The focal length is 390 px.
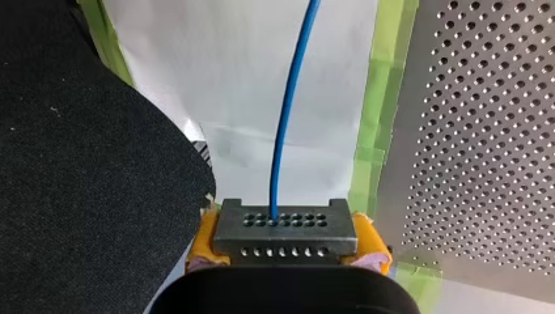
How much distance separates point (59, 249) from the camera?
1.645 feet

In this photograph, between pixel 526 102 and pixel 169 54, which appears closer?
pixel 526 102

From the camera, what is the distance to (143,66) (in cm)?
61.6

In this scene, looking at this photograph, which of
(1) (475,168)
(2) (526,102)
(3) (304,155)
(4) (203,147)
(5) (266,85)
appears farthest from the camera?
(4) (203,147)

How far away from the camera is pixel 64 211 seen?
517 mm

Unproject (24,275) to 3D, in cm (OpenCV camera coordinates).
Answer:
(-29.9, 12.6, 46.3)

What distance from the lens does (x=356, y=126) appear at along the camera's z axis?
532mm

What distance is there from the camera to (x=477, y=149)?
0.488 metres

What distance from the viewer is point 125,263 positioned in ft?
1.891

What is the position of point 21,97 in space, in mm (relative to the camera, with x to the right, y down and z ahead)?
(-336, -92, 516)

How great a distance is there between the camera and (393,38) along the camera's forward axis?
441 millimetres

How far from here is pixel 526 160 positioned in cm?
47.4

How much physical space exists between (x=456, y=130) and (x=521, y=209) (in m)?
0.150

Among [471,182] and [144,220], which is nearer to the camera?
[471,182]

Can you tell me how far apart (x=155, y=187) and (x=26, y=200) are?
18.0cm

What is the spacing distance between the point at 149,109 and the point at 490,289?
2.044 ft

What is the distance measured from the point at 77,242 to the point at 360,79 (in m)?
0.422
